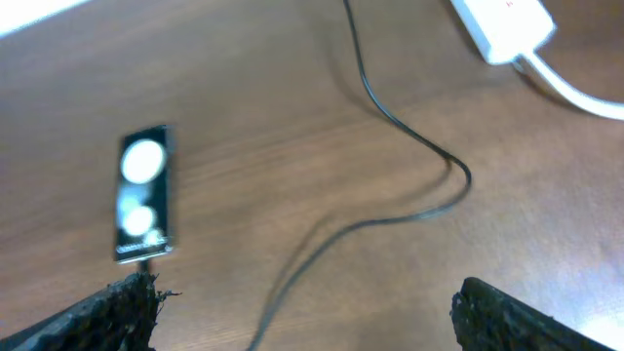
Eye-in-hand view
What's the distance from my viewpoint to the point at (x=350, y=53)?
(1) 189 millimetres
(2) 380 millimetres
(2) 380 millimetres
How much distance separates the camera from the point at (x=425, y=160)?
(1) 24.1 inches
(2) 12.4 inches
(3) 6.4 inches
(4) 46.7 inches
(2) 12.4 inches
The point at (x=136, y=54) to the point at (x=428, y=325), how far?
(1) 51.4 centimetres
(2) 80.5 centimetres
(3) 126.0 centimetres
(1) 51.4 centimetres
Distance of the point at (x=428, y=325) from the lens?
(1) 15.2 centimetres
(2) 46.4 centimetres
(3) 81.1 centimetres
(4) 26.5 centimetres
(4) 26.5 centimetres
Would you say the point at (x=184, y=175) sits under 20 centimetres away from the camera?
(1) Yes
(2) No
(2) No
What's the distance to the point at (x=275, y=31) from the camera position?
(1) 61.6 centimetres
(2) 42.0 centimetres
(2) 42.0 centimetres
